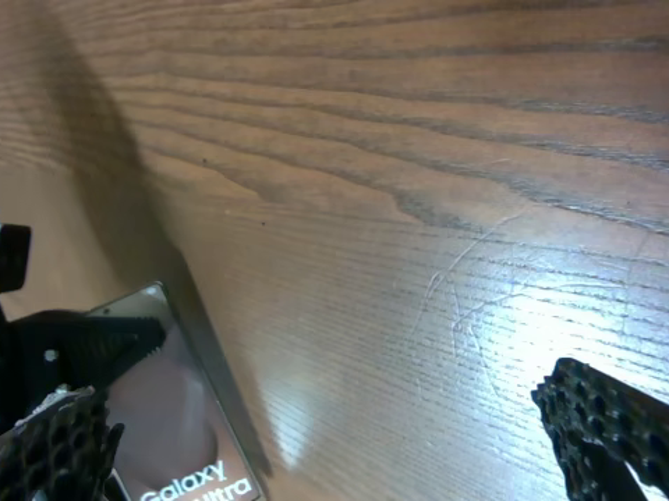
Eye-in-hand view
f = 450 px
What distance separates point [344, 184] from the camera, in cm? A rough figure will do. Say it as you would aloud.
Twenty centimetres
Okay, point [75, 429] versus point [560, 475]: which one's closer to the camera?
Point [75, 429]
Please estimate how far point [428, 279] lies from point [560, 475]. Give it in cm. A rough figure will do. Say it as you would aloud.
Nine centimetres
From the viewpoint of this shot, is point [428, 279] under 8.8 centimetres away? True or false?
False
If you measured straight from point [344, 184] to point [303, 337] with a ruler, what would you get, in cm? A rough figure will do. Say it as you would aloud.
Nine centimetres
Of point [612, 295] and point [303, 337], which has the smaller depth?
Point [612, 295]
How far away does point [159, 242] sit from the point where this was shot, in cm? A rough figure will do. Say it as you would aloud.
Thirty-one centimetres
